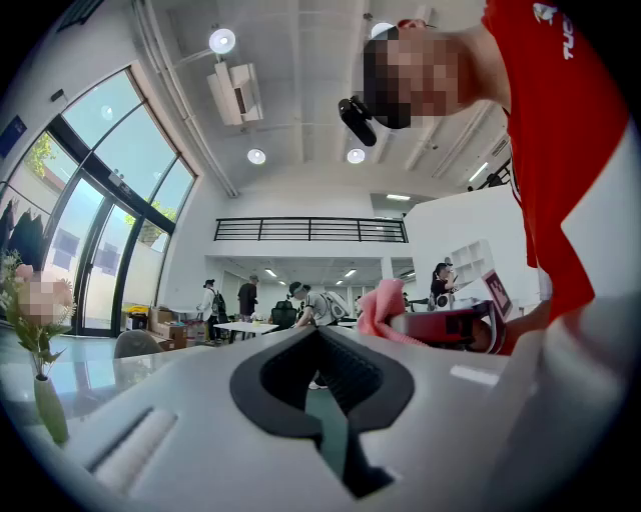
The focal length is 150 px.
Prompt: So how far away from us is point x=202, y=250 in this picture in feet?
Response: 11.5 feet

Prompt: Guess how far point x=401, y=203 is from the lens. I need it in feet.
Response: 15.9 feet

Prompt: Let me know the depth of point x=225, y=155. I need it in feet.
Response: 12.3 feet

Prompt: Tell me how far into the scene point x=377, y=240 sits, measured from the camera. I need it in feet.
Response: 13.6 feet

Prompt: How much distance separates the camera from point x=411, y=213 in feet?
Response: 13.3 feet

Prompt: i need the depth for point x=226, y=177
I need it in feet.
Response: 12.6 feet

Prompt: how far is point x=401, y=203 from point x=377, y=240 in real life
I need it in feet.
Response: 6.7 feet

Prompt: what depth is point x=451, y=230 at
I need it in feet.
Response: 8.5 feet

